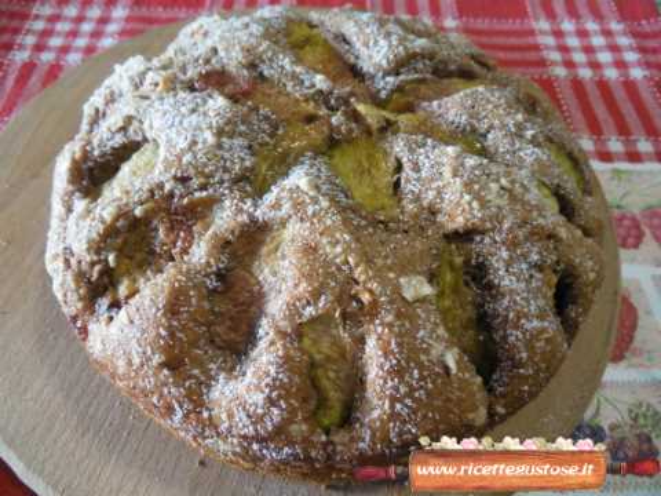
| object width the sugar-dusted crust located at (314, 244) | 23.5 centimeters |
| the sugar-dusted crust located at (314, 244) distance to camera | 41.9 centimeters |
